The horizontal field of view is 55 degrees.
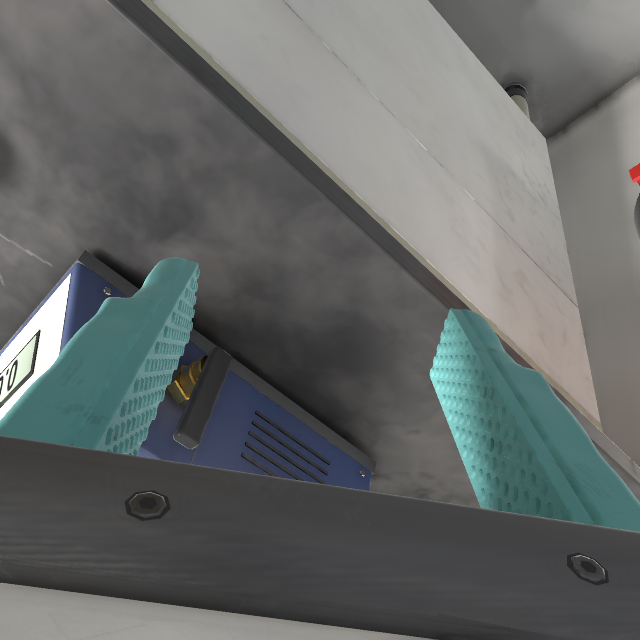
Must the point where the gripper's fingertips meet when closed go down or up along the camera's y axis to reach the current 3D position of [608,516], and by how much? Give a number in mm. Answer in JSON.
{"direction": "down", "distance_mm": 31}

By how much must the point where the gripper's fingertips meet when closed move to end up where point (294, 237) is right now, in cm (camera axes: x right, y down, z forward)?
(-1.7, -5.5, 22.2)

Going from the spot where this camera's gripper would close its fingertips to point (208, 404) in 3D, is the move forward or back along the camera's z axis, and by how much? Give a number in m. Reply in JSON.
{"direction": "forward", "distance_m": 0.204}

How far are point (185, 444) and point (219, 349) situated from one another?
7.4 cm

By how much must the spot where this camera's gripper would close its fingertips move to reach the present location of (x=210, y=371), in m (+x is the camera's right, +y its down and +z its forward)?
(-0.072, 0.033, 0.218)

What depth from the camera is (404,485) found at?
0.577m

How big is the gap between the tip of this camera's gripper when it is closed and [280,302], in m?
0.265

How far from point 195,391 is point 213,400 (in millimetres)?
13

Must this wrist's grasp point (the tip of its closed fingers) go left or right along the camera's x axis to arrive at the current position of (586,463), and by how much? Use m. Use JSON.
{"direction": "right", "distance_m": 0.050}

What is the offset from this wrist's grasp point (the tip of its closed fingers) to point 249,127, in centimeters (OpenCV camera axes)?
(-4.1, -11.4, 17.5)

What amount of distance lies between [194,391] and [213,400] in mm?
13

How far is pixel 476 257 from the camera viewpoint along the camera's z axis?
55.9 centimetres

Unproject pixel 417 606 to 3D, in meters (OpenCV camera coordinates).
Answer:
(0.010, 0.028, 0.061)

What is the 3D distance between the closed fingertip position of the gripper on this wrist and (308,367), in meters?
0.308

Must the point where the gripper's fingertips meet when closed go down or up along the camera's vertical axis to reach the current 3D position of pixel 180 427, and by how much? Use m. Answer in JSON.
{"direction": "down", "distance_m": 0.064}

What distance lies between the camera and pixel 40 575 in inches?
2.21

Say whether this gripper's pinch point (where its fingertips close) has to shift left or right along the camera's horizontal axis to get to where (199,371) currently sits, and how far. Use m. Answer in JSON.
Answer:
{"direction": "left", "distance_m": 0.081}

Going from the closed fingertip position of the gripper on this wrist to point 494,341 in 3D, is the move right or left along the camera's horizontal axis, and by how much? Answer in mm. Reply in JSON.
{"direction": "right", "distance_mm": 47}

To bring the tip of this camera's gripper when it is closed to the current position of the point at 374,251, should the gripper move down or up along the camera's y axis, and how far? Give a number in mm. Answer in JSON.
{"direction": "up", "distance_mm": 45}

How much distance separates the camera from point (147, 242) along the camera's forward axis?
43.4 cm
